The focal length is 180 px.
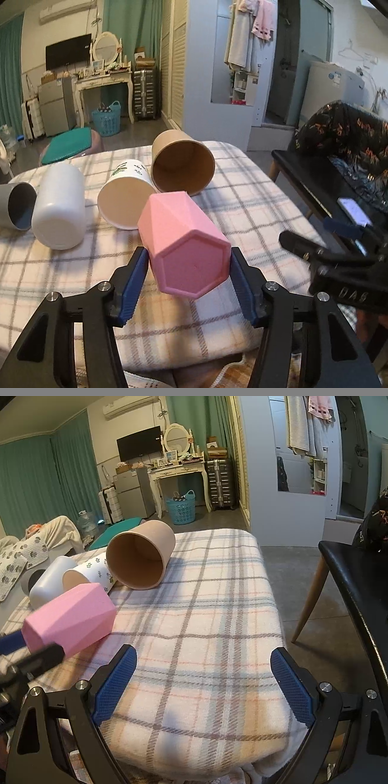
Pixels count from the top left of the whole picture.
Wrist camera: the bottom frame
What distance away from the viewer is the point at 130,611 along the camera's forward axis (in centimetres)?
22.4

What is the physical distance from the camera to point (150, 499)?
255.0 cm

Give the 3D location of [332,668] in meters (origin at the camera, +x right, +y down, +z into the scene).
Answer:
(0.567, 0.322, 0.550)

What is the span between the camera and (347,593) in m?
0.263

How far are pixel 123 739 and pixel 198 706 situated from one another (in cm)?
7.0

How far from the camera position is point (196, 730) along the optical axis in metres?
0.106

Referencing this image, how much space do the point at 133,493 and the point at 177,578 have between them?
2617mm

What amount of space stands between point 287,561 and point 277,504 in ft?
1.367

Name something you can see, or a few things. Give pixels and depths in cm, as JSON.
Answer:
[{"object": "pink cup", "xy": [70, 618], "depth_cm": 13.1}]

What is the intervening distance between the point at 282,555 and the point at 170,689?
4.380 ft

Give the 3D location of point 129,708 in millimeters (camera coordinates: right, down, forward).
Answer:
(-57, 100, 125)

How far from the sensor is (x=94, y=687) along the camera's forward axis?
6.8 cm

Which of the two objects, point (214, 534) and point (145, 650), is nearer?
point (145, 650)

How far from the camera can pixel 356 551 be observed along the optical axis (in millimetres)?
360

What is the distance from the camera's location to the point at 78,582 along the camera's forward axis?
210 millimetres

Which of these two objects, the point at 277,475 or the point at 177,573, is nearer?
the point at 177,573

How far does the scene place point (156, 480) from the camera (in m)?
2.170

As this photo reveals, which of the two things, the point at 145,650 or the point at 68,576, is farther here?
the point at 68,576
